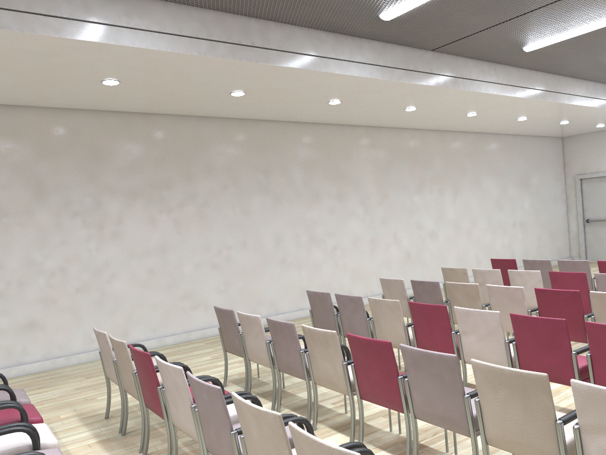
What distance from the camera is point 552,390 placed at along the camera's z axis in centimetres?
484

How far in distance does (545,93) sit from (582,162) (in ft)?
20.2

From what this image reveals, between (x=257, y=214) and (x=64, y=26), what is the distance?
4.74 meters

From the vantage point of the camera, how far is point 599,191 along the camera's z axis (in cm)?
1409

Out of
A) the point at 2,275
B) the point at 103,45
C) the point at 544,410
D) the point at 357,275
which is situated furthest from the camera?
the point at 357,275

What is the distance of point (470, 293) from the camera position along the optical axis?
589 centimetres

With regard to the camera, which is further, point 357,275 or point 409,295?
point 409,295

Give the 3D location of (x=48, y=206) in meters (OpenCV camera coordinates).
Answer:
(-3.43, -0.29, 7.06)

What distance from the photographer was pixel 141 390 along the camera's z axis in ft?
13.2

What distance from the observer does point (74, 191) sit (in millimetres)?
7261

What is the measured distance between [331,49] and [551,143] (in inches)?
404

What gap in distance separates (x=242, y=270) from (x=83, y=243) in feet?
8.40

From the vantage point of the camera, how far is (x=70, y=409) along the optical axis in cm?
532

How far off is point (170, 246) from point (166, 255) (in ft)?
0.45

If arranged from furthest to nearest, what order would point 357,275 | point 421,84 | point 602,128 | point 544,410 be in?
point 602,128 > point 357,275 > point 421,84 > point 544,410

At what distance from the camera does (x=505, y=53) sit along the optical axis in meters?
7.86

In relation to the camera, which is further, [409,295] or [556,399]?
[409,295]

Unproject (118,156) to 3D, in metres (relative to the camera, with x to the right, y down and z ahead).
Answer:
(-2.68, -1.04, 7.62)

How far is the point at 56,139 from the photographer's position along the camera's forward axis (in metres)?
7.14

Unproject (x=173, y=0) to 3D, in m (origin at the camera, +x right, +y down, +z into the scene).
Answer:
(-1.29, -2.26, 5.22)

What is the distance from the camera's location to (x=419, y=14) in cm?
607

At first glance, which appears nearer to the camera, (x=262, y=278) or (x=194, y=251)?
(x=194, y=251)

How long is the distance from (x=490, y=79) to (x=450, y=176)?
12.5ft
